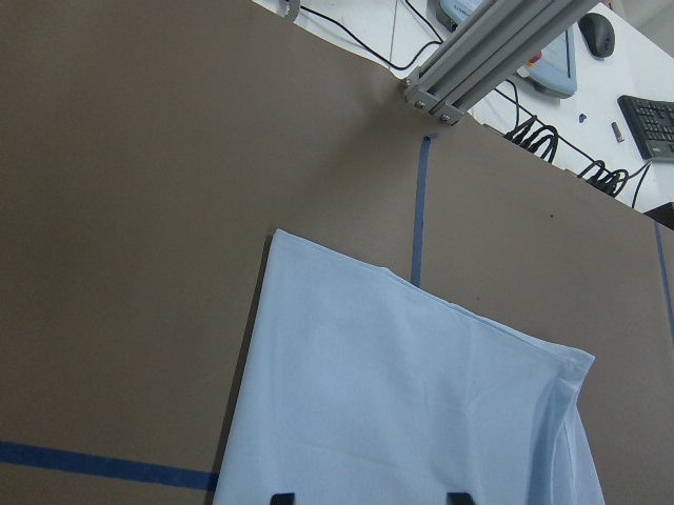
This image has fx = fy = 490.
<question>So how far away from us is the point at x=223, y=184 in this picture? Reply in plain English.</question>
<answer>The estimated depth of the point at x=223, y=184 from the camera is 14.7 in.</answer>
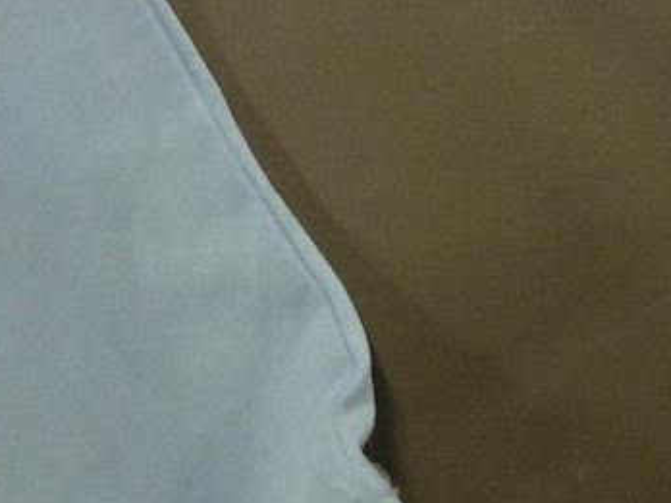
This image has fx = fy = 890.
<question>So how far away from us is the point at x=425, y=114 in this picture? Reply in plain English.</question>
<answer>The estimated depth of the point at x=425, y=114 from the camera is 7.5 in.</answer>
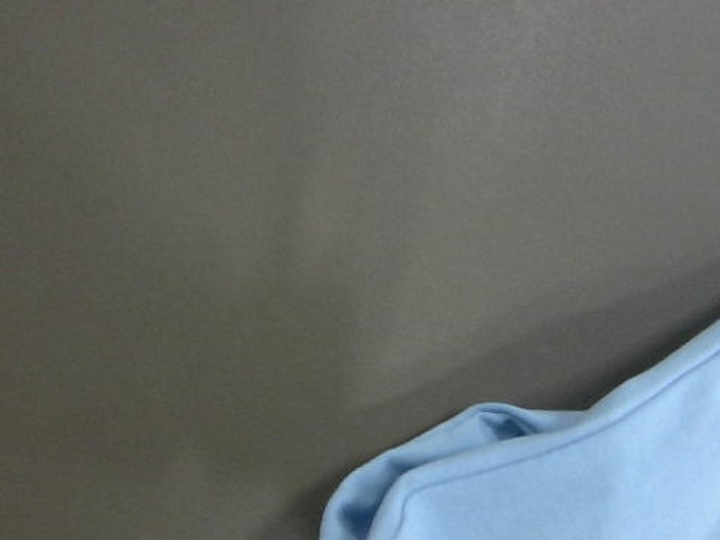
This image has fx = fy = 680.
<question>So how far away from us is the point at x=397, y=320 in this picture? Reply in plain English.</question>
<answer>The estimated depth of the point at x=397, y=320 from the camera is 7.2 in.</answer>
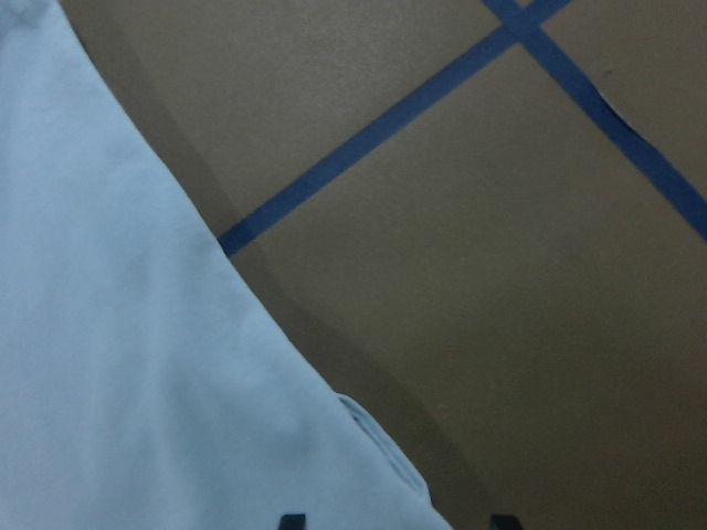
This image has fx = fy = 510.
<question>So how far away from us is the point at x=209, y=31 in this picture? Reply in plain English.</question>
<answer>The estimated depth of the point at x=209, y=31 from the camera is 8.9 in.</answer>
